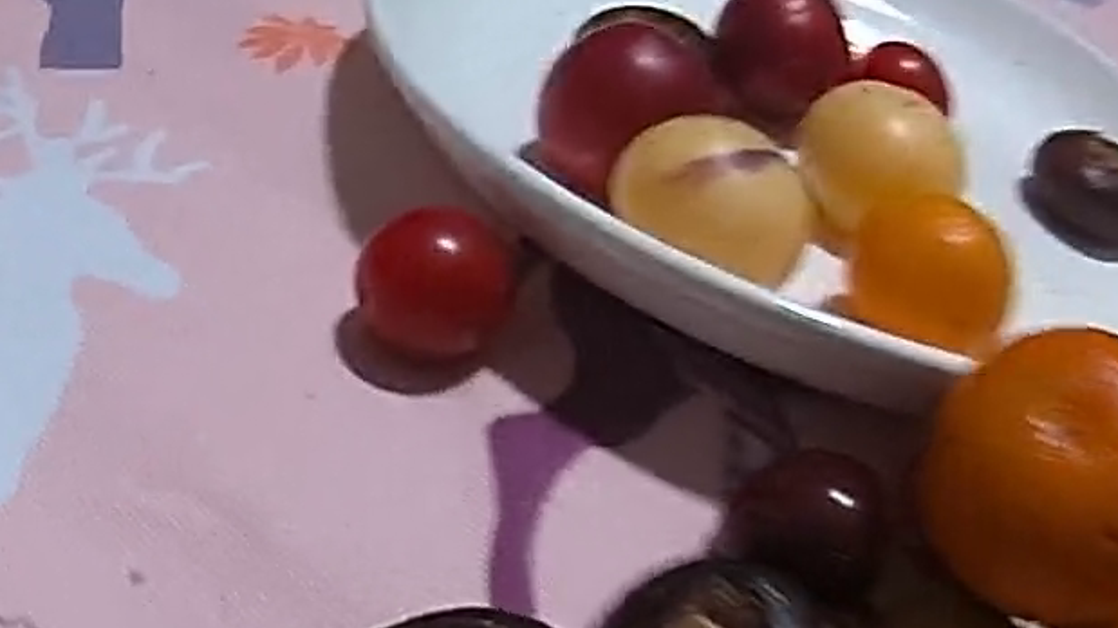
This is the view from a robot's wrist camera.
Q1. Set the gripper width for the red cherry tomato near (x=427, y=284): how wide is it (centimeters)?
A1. 2.9

